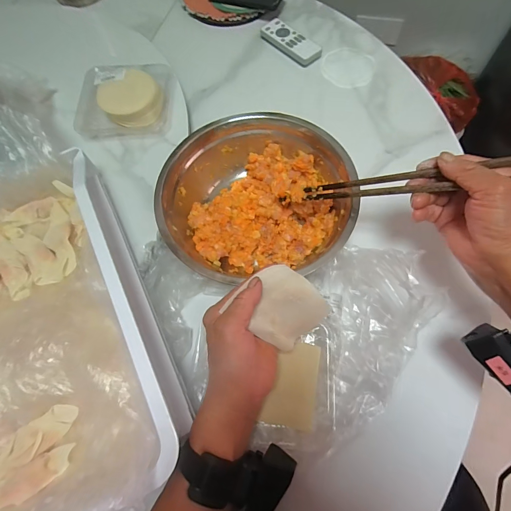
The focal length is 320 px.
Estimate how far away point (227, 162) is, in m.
0.37
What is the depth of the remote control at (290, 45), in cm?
55.4
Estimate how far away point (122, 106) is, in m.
0.45
